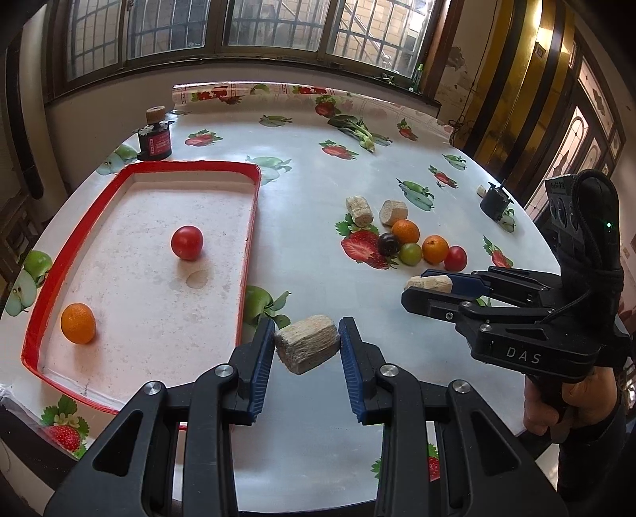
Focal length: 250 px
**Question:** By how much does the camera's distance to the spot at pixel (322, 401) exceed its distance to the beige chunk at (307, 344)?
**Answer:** Approximately 5.1 centimetres.

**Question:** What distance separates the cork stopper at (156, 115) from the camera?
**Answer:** Approximately 28.5 centimetres.

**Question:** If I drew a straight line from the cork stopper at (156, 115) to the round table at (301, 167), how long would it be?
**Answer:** Approximately 26.2 centimetres.

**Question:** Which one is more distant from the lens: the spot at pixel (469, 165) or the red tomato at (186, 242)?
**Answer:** The spot at pixel (469, 165).

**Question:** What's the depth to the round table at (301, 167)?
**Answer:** Approximately 37.5 centimetres.

